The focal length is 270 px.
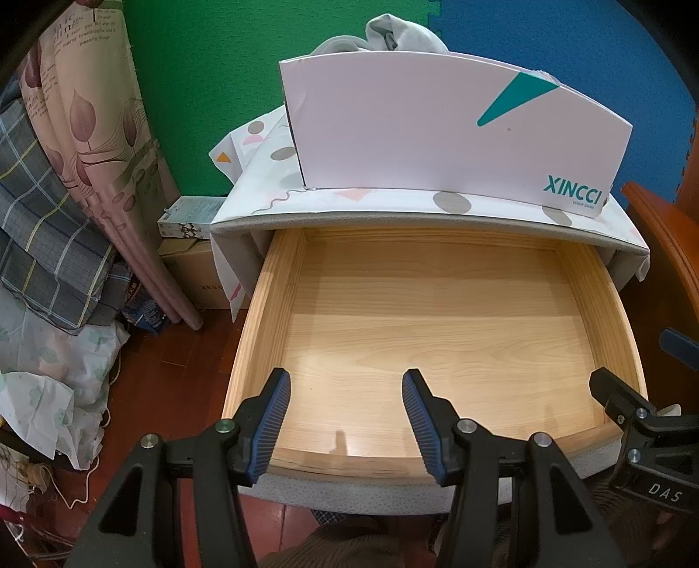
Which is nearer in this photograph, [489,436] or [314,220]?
[489,436]

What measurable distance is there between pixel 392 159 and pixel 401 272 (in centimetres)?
16.4

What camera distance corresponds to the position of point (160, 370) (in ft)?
1.988

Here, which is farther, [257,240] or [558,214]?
[257,240]

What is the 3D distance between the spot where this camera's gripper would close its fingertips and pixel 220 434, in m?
0.072

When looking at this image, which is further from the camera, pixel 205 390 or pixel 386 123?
pixel 205 390

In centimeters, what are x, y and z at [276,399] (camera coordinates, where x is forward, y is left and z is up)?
(9.6, 2.6, -3.8)

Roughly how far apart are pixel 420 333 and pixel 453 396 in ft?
0.245

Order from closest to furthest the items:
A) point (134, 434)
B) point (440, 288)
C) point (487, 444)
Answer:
1. point (487, 444)
2. point (440, 288)
3. point (134, 434)

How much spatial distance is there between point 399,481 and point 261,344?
0.155 m

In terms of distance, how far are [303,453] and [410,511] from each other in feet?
0.264

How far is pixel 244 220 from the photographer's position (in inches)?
7.79

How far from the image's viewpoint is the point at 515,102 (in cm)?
11.4

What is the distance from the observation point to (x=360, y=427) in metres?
0.225

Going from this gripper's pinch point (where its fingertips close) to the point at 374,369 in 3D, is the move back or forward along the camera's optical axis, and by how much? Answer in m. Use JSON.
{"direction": "forward", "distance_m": 0.126}

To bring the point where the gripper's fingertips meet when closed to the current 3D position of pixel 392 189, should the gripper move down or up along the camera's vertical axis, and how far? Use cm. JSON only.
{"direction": "up", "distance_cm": 12.1}

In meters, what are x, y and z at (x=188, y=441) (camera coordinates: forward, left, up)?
(0.069, 0.052, -0.047)

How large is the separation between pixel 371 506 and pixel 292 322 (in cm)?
21.7

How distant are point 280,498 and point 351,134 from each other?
0.229 metres

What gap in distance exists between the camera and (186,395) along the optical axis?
562mm

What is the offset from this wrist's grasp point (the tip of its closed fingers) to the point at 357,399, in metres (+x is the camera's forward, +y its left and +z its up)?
(0.110, -0.011, -0.058)

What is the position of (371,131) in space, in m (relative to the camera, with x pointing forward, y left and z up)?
(0.160, -0.018, 0.117)

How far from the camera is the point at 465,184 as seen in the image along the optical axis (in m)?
0.181

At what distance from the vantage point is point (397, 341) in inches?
10.67

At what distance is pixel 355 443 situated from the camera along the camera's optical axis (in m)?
0.217

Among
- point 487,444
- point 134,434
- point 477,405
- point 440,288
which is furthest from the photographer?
point 134,434

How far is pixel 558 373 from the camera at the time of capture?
0.223 m
